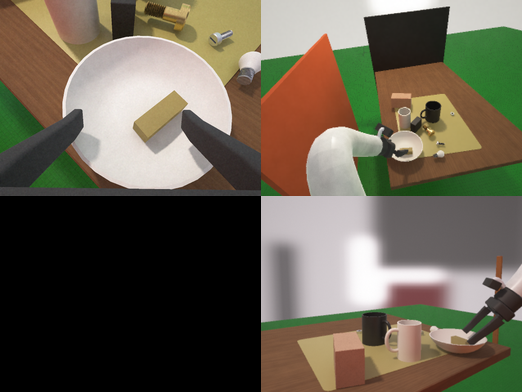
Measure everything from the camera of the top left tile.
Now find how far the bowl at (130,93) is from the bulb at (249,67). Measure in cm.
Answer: 15.7
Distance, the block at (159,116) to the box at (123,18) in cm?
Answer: 13.7
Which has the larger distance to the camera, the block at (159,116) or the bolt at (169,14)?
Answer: bolt
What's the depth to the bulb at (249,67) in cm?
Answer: 21.7
